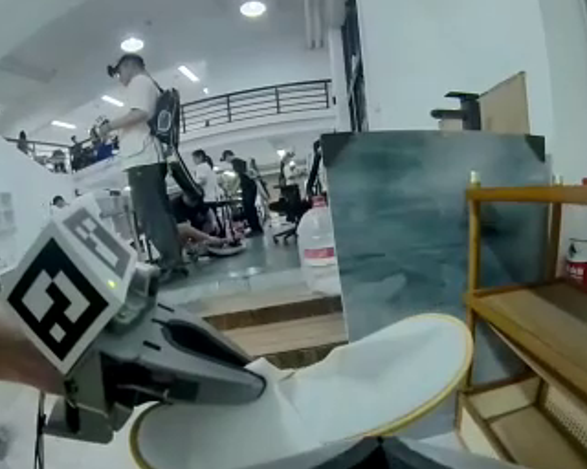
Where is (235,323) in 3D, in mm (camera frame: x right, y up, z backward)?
(-343, -489, -1556)

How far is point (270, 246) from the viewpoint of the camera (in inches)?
132.69

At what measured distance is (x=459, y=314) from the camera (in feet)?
1.759

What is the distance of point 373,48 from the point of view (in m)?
2.297

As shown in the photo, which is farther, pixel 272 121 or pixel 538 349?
pixel 272 121

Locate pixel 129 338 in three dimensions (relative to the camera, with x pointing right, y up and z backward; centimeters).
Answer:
(-11.1, -6.1, -17.1)

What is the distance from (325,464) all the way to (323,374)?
6.40 inches

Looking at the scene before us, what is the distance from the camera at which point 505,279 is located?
515 millimetres

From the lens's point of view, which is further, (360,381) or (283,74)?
(283,74)

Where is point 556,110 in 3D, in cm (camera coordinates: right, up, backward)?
(58.0, 34.2, -45.9)

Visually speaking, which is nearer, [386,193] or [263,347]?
[386,193]

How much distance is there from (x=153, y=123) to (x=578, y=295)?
2.686m

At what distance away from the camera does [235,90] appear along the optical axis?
7346 mm

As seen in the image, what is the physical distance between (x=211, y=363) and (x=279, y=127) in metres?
7.803

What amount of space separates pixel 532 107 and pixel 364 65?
2648 mm

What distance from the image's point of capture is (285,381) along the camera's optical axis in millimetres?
218

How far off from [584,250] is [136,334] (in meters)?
0.801

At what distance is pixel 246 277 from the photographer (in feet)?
6.318

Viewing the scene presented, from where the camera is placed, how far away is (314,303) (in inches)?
58.78

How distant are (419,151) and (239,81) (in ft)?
26.143

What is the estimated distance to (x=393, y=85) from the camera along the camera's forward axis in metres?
1.837

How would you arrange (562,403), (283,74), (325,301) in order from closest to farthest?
(562,403) < (325,301) < (283,74)

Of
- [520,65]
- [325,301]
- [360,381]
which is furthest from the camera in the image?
[325,301]
